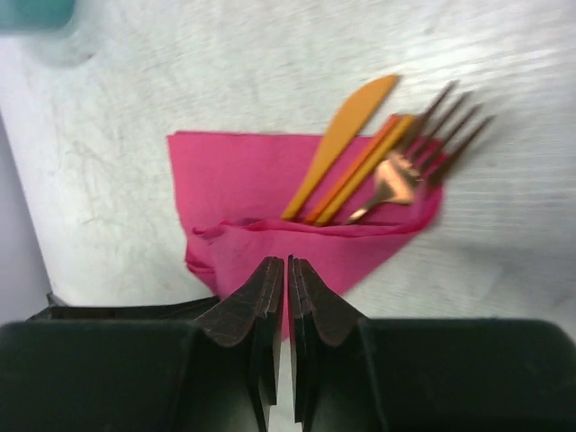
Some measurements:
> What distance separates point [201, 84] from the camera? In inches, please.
9.5 in
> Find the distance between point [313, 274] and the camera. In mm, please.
115 mm
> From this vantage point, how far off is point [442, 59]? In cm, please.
14.1 cm
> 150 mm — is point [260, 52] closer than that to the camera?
no
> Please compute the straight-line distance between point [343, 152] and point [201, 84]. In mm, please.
121 mm
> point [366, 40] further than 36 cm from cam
no
